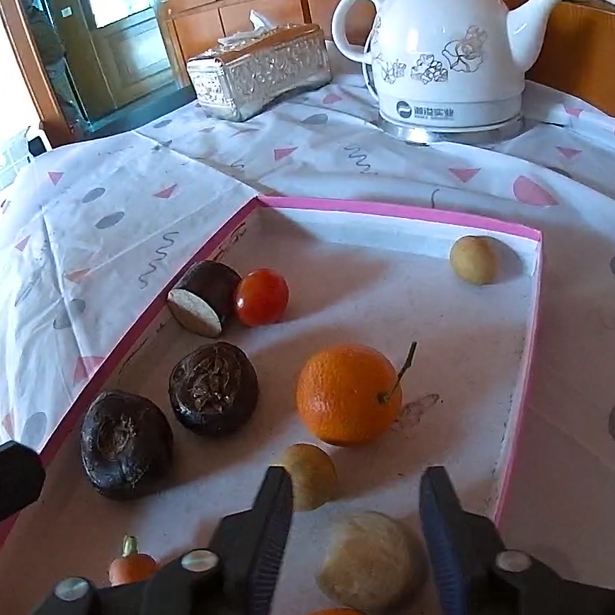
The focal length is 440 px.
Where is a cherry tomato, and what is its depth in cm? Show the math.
Location: (264, 291)
Endpoints: (261, 269), (261, 324)
Size in pixels = 324 - 269 = 55 px
True size: about 2.8 cm
Distance = focal length * true size / size in pixels = 440 * 2.8 / 55 = 22.4 cm
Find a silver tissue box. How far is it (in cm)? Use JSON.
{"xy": [252, 68], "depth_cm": 44.1}
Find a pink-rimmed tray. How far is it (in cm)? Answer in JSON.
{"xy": [370, 275], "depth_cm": 24.2}
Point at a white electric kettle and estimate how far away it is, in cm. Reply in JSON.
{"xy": [449, 55], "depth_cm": 28.8}
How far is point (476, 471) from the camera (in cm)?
16.3
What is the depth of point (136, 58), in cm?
285.9
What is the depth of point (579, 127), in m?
0.34
